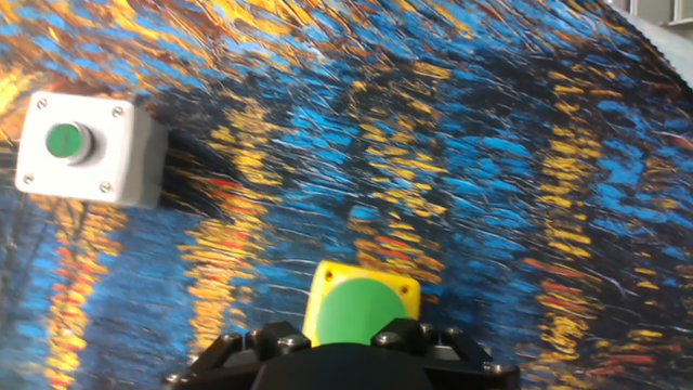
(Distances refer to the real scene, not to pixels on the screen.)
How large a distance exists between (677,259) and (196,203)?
401 millimetres

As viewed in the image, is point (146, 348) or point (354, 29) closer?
point (146, 348)

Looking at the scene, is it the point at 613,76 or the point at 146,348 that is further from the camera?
the point at 613,76

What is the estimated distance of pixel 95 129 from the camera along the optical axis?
1.108 ft

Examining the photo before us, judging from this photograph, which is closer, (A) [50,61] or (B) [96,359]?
(B) [96,359]

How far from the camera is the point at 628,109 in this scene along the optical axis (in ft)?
1.381

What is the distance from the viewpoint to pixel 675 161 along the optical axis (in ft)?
1.366

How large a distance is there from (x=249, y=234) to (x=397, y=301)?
147 millimetres

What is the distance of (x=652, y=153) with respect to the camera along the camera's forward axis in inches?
16.42

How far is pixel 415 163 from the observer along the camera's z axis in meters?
0.412

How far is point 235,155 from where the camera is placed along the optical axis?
41.1cm

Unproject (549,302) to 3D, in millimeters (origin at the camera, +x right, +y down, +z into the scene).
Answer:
(163, 91, 400)

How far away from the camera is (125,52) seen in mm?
420

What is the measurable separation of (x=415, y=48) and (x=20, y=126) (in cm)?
34.0

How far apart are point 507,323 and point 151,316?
287mm

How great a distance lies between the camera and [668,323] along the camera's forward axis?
400mm

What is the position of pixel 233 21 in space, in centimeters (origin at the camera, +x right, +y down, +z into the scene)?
(-10.0, -14.7, 42.5)

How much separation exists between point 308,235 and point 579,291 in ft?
0.746

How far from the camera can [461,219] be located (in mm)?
407

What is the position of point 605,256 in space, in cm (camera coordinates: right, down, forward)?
(21.2, 5.4, 40.6)

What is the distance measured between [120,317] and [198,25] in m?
0.252
